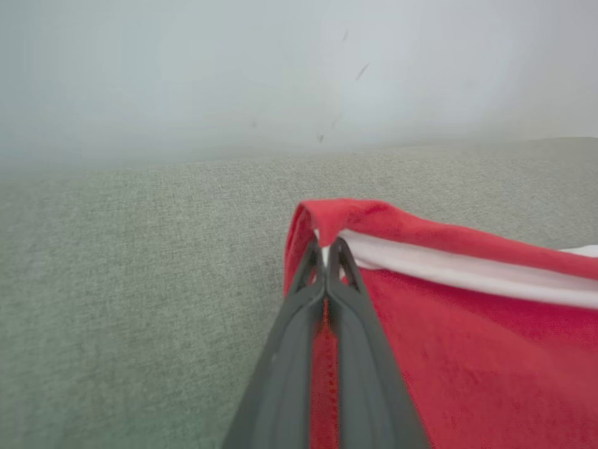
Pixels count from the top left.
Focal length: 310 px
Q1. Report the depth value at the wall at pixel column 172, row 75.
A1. 27 cm from the camera.

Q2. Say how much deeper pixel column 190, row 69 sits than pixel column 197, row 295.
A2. It's 14 cm farther away.

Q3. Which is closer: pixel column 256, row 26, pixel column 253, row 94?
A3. Should be pixel column 256, row 26.

